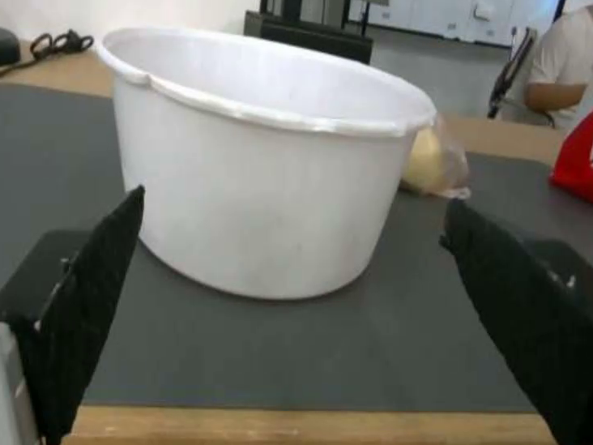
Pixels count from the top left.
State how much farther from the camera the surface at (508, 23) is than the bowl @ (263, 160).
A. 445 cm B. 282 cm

B

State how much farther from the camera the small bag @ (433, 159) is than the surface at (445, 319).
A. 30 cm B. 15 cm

B

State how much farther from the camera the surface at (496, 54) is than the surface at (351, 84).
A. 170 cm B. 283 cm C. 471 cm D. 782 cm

B

